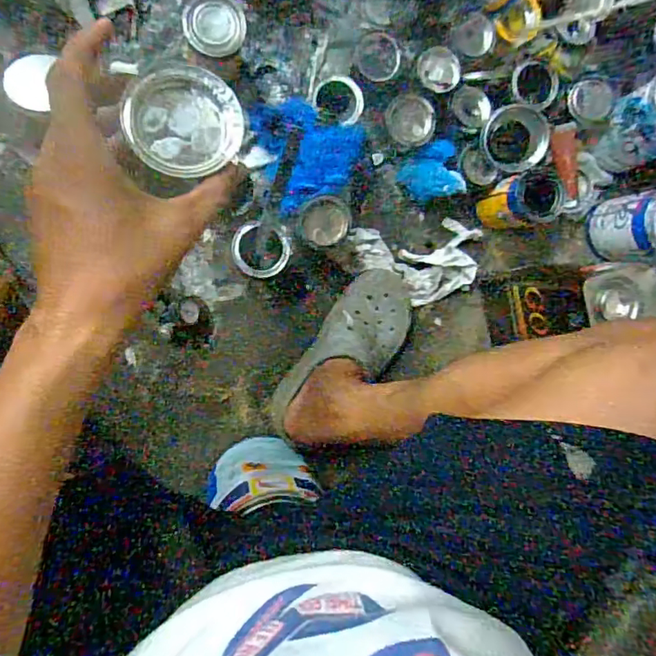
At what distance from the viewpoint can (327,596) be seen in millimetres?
354

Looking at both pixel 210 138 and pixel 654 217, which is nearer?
pixel 210 138

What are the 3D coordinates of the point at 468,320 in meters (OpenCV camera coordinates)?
(0.230, -0.016, 0.877)

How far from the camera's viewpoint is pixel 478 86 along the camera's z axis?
2.443 ft

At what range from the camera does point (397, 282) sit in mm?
793

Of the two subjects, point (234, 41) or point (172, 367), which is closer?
point (234, 41)

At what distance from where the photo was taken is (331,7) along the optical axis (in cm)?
75.0

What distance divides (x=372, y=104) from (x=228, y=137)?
47.7 cm

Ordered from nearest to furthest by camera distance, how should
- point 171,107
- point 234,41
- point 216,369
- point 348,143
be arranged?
point 171,107, point 234,41, point 348,143, point 216,369

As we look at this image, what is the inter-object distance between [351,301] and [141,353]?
314 mm

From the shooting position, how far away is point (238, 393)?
0.792 m

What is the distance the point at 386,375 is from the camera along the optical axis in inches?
30.76

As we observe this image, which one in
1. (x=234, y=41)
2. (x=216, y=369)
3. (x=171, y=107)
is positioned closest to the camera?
(x=171, y=107)

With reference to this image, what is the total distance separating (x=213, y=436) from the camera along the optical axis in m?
0.778

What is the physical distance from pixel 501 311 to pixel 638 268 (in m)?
0.234

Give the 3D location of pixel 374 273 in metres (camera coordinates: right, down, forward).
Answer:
(0.069, -0.085, 0.791)

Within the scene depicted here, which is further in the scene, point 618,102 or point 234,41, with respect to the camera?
point 618,102

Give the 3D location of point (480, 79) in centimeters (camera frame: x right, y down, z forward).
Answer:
(21.8, -35.8, 74.1)

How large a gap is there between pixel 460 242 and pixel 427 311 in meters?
0.129

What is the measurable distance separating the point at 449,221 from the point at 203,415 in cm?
48.1

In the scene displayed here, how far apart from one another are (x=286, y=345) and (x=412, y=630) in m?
0.498

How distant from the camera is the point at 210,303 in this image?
30.43 inches

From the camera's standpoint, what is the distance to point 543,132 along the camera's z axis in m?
0.744
